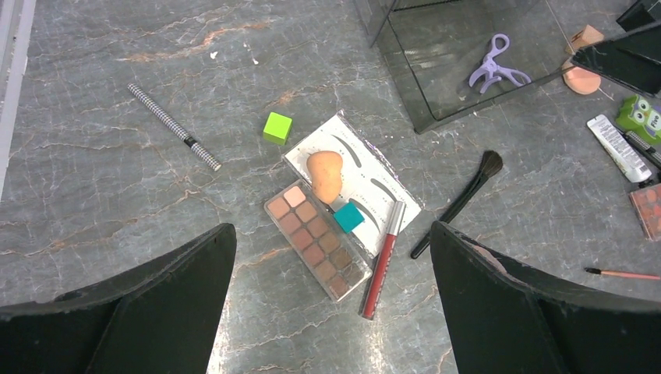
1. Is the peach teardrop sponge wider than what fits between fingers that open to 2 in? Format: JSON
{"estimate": false}
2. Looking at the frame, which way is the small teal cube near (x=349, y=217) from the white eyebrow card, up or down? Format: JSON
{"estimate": "down"}
